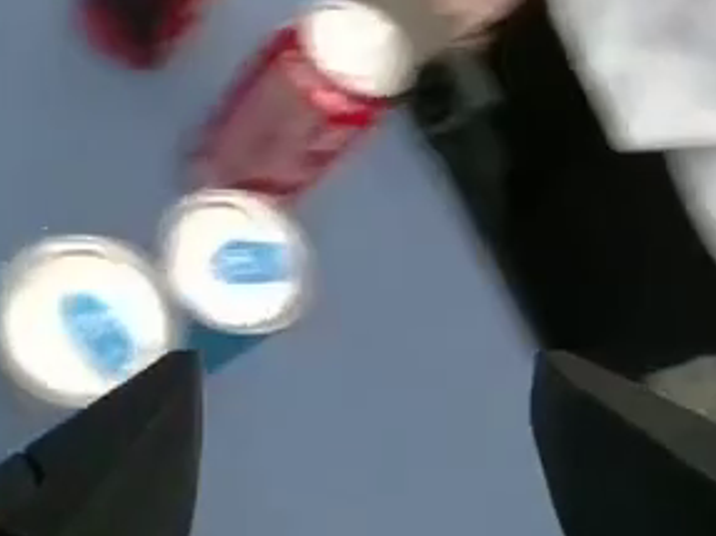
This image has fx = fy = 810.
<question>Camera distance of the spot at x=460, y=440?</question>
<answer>Somewhere near 0.484 m.</answer>
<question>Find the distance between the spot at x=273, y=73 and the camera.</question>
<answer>Depth: 0.385 m.</answer>
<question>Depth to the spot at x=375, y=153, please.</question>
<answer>0.548 m from the camera.</answer>
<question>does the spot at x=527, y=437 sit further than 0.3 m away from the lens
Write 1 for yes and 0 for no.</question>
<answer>1</answer>
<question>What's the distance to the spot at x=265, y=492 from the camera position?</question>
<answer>0.396 m from the camera.</answer>
